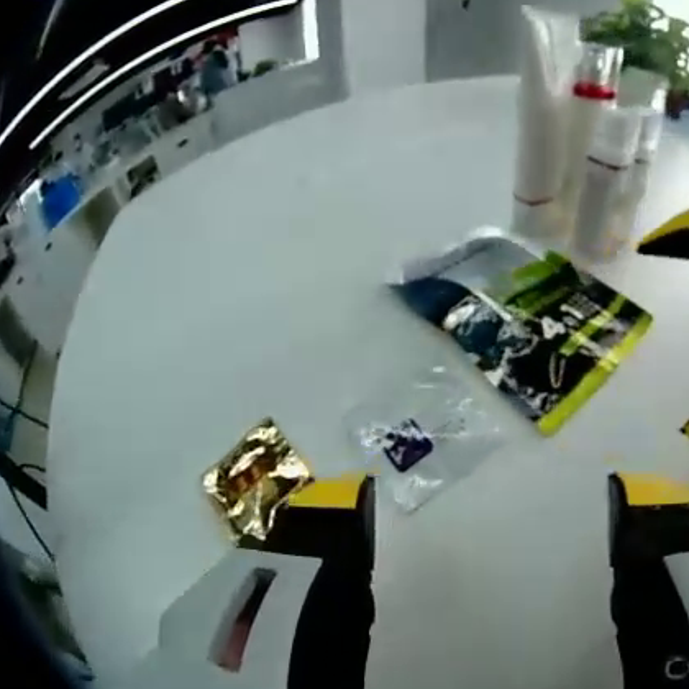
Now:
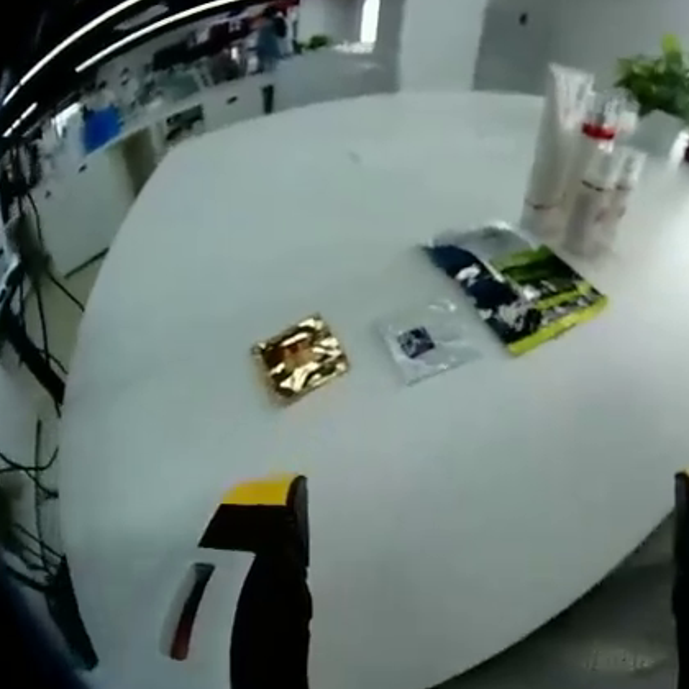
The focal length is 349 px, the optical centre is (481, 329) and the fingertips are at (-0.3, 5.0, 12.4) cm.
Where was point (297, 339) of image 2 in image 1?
[250, 460]
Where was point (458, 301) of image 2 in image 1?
[454, 362]
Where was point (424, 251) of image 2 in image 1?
[395, 293]
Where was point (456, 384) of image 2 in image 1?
[473, 502]
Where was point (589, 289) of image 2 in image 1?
[624, 305]
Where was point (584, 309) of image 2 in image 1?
[624, 337]
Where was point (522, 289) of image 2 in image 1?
[539, 325]
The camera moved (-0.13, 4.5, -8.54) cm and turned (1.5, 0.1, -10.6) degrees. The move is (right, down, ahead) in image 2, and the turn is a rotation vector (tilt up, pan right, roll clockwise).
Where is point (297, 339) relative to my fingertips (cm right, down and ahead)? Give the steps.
Match in image 1: (250, 460)
Lens distortion: too large to triangulate
Depth: about 23.8 cm
Right of the camera: about -14.0 cm
Down from the camera: about 0.7 cm
Offset = (right, down, depth) - fingertips = (-14.0, 0.7, 23.8) - (-0.3, 5.0, 12.4) = (-13.7, -4.3, 11.4) cm
Would closing now pinch that exact spot? no
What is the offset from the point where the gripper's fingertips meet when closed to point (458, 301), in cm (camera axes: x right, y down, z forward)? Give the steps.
Match in image 1: (454, 362)
Lens distortion: small
Without the rotation = (454, 362) rotated by (-1.5, -0.1, 10.6) degrees = (447, 366)
Shift in y = 366 - 301 = 65 px
Pixels from centre = 366 - 329 = 37 px
Depth = (focal length * move down - pixels from centre * move ahead) / shift = (349 * 4.5 - 37 * (-8.54)) / 65 = (1570.5 - (-315.98)) / 65 = 1886.48 / 65 = 29.0 cm
Right of the camera = (x - centre x) * depth / focal length = (458 - 481) * 29.0 / 349 = -1.9 cm
Down from the camera = (y - centre y) * depth / focal length = (301 - 329) * 29.0 / 349 = -2.3 cm
Offset = (right, down, depth) - fingertips = (-1.9, -2.3, 29.0) - (-0.3, 5.0, 12.4) = (-1.6, -7.3, 16.6) cm
Would closing now pinch that exact spot? no
